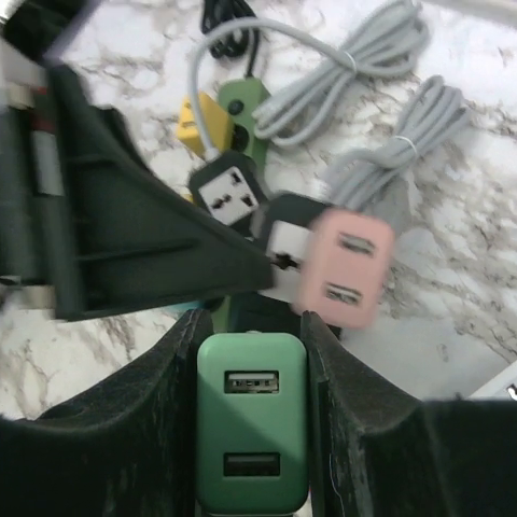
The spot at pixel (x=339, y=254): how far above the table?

Relative to the table, the height of the spot at pixel (x=339, y=254) is 19.9 cm.

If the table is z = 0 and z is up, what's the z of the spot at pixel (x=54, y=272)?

Relative to the table, the height of the spot at pixel (x=54, y=272) is 22.6 cm.

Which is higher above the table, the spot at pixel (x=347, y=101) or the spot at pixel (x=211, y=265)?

Of the spot at pixel (x=347, y=101) and the spot at pixel (x=211, y=265), the spot at pixel (x=211, y=265) is higher.

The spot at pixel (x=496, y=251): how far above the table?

Relative to the table, the height of the spot at pixel (x=496, y=251) is 0.0 cm.

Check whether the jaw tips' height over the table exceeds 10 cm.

yep

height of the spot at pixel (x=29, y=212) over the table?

The spot at pixel (x=29, y=212) is 23.4 cm above the table.

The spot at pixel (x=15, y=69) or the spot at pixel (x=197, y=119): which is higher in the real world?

Of the spot at pixel (x=15, y=69) and the spot at pixel (x=197, y=119), the spot at pixel (x=15, y=69) is higher.

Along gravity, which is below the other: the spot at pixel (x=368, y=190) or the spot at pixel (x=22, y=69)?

The one that's lower is the spot at pixel (x=368, y=190).

